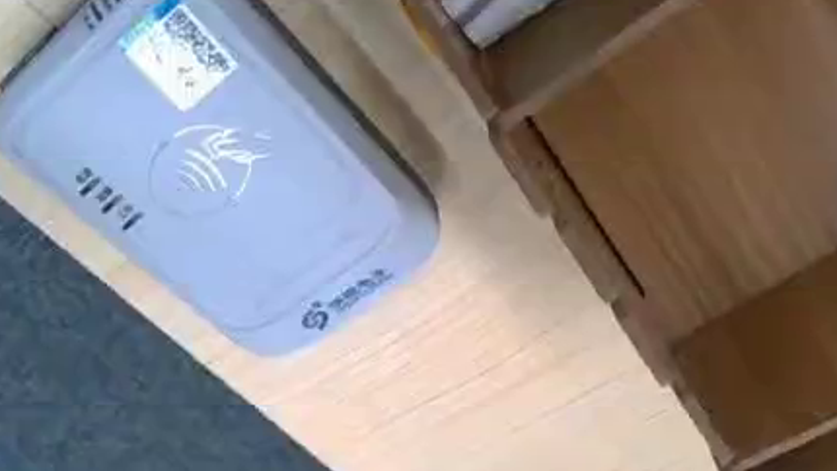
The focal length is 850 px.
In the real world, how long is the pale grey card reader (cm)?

Approximately 12.6 cm.

